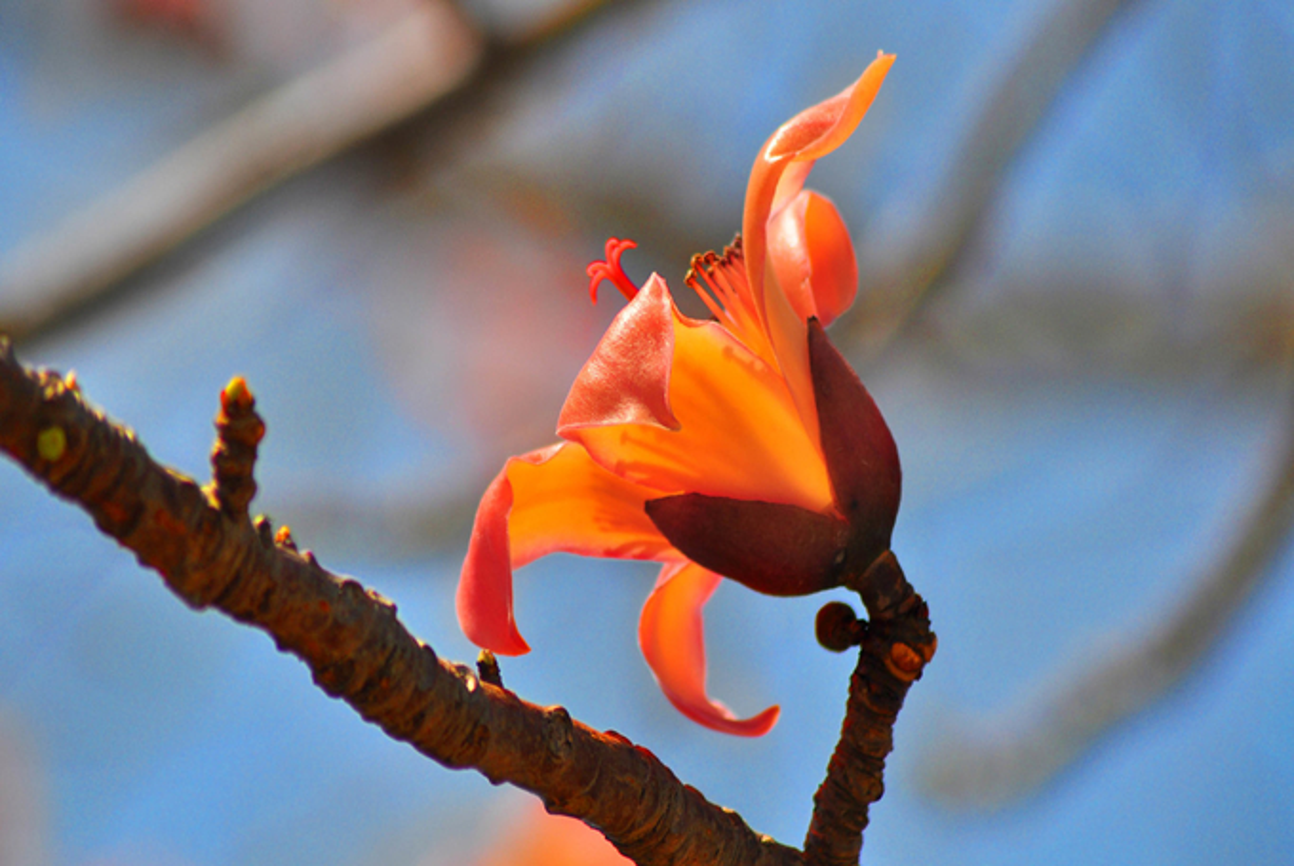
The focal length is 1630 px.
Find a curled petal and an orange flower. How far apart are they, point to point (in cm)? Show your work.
Curled petal: pixel (800, 149), depth ≈ 25.6 cm
Orange flower: pixel (708, 431), depth ≈ 26.4 cm
Offset in the image plane ≈ 4.7 cm
Depth offset = 26.4 − 25.6 = 0.8 cm
Total distance = √(offset in the image plane² + depth offset²) = √(4.7² + 0.8²) = 4.8 cm
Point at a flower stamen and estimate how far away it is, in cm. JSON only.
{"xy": [727, 292], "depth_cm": 28.4}
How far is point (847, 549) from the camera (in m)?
0.258
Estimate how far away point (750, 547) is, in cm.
25.4
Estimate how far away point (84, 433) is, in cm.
18.8
